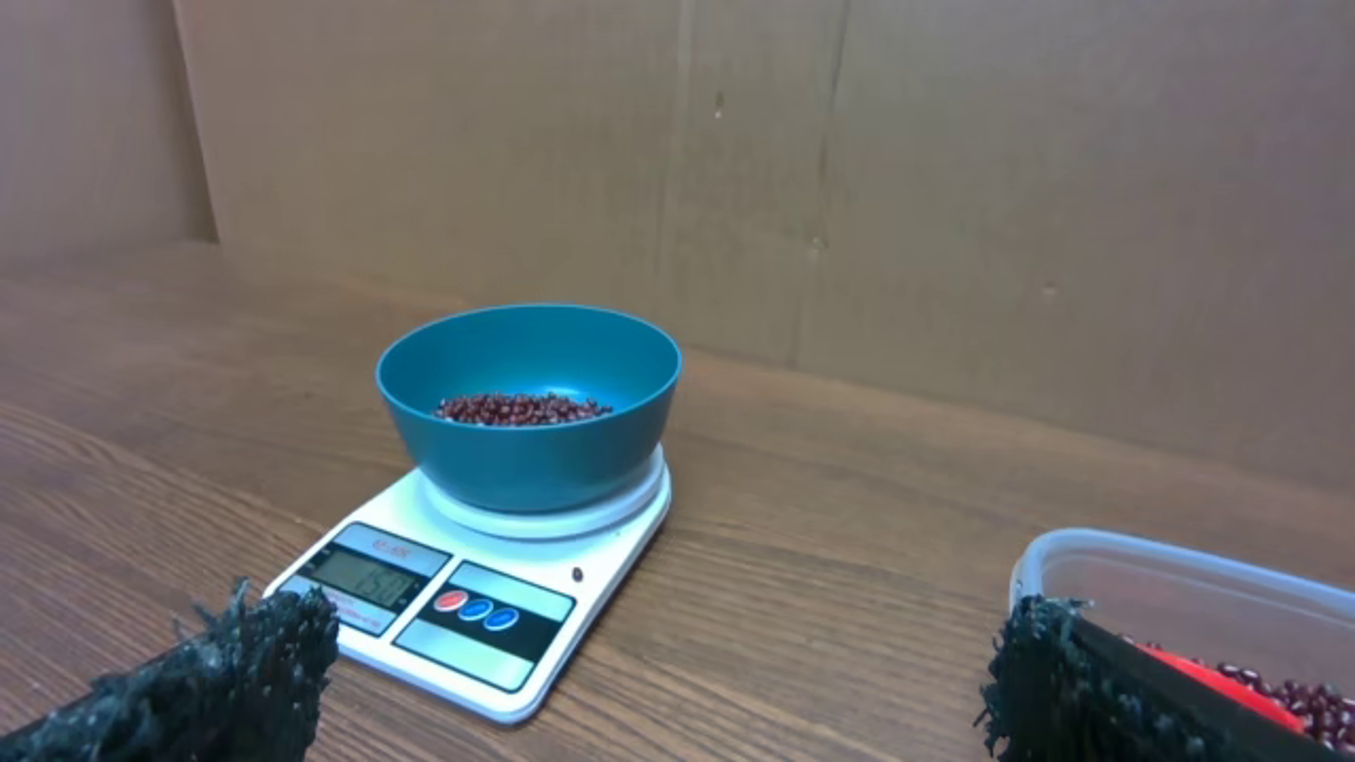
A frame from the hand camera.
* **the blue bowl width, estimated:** 137 millimeters.
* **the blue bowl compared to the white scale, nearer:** The white scale.
